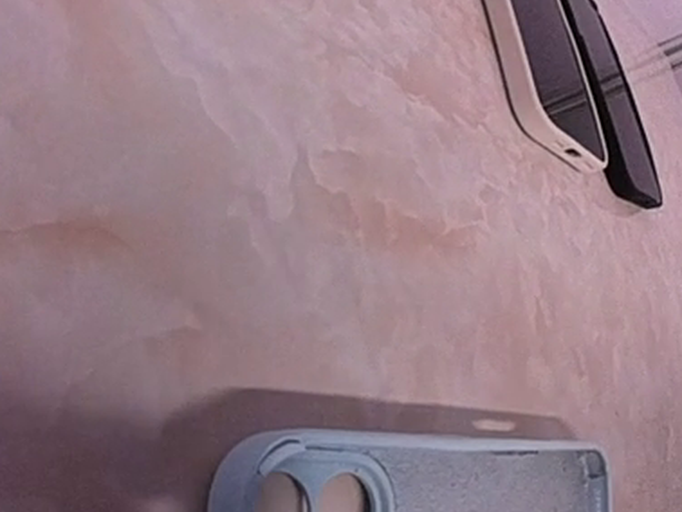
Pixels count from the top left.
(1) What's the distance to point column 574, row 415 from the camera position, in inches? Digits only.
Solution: 8
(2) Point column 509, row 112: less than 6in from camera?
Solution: nope
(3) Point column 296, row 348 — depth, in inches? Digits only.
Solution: 5
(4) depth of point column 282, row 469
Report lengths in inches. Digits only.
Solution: 5
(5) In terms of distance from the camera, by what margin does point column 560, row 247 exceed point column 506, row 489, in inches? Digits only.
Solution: 3
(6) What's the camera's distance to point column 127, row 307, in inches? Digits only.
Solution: 4
